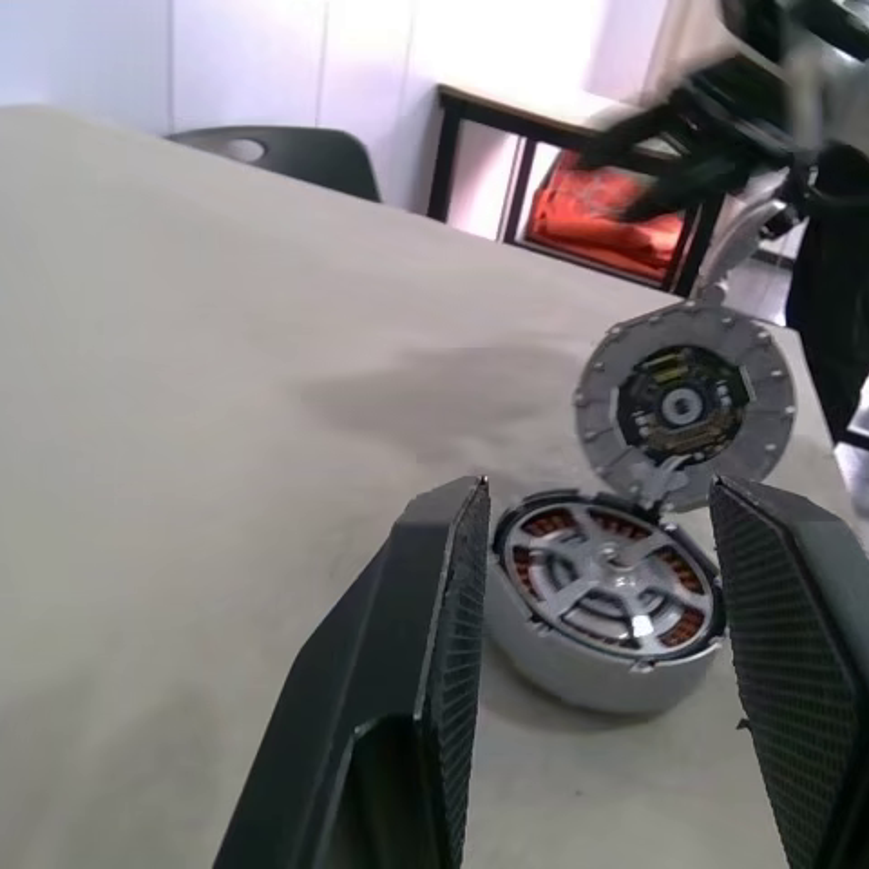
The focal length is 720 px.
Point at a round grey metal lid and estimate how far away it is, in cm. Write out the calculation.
Pixel: (683, 399)
Endpoints: (582, 441), (788, 372)
Apparent span = √((788 − 582)² + (441 − 372)²) = 217 px
Actual span ≈ 8.1 cm
Depth = focal length × actual span ÷ apparent span = 720 × 8.1 ÷ 217 = 26.9 cm
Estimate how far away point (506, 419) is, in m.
0.397
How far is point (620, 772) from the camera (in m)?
0.213
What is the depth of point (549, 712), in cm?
22.7
